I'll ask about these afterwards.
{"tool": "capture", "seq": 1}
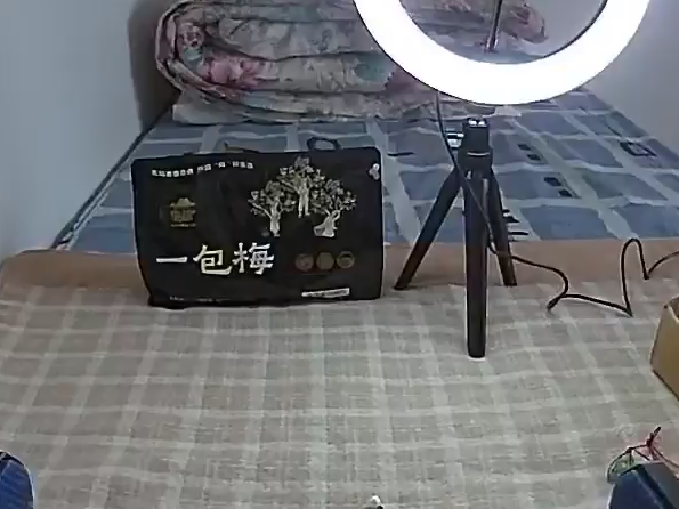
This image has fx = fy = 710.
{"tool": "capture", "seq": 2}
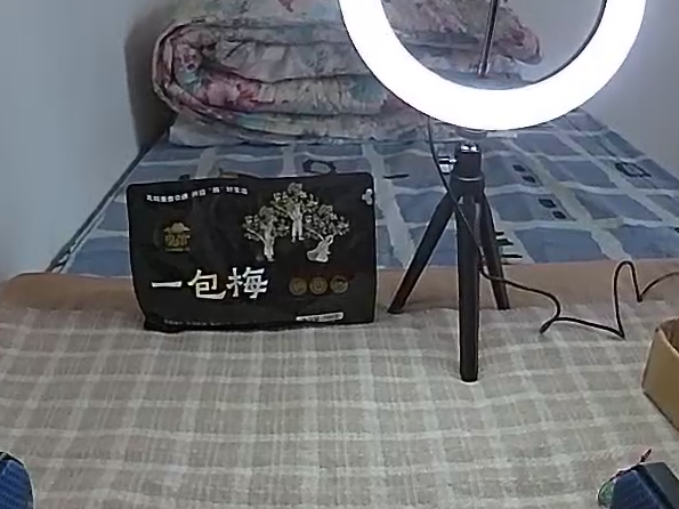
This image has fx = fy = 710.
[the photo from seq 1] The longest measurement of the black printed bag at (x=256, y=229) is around 23.5 centimeters.
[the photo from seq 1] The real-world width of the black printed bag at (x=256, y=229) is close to 14.5 centimeters.
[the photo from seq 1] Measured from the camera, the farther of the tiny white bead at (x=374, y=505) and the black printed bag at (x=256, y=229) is the black printed bag.
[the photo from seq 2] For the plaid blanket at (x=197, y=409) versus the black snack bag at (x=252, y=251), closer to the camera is the plaid blanket.
